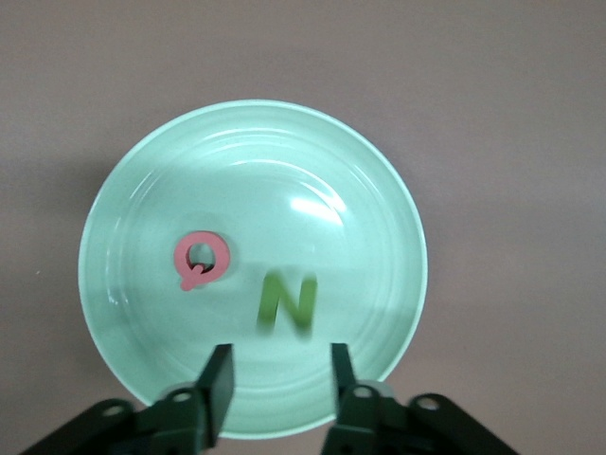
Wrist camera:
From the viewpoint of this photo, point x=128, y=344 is 0.211 m away.
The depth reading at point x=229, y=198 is 0.217 m.
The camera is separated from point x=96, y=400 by 0.228 m.
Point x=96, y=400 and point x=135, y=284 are 0.083 m apart.
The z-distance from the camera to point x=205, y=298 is 0.222 m.
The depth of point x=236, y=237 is 0.220 m.
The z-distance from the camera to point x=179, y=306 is 0.220 m.
